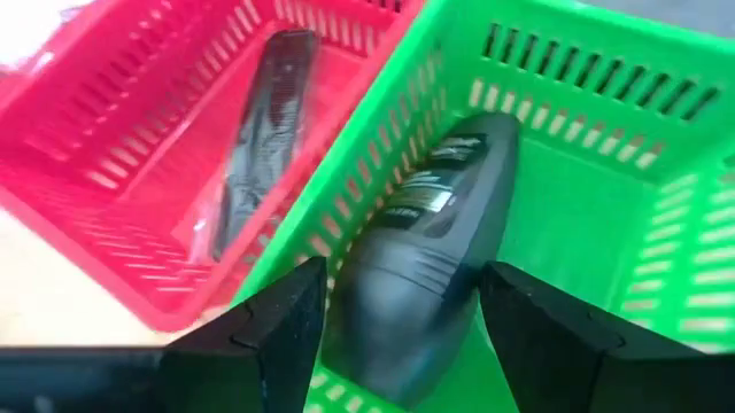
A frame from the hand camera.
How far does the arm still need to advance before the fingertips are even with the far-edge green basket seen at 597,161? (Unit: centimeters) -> 5.2 centimeters.
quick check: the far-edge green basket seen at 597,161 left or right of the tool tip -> Right.
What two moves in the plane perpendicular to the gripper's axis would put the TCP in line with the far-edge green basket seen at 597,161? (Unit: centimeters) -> Right by 8.3 centimeters and up by 2.0 centimeters.
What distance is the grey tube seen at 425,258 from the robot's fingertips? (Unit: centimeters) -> 1.1 centimeters.
